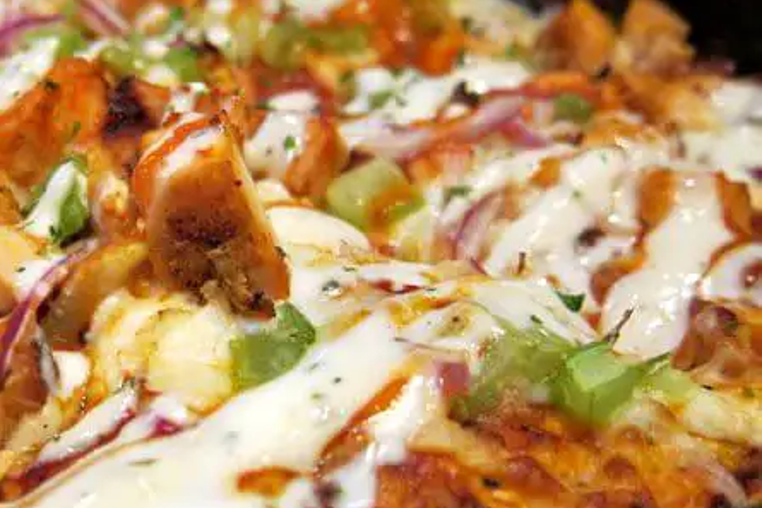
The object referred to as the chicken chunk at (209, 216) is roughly 2.8 cm long.
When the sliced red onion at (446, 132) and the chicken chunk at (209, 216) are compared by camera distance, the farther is the sliced red onion.
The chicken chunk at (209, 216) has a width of 1.6 cm.
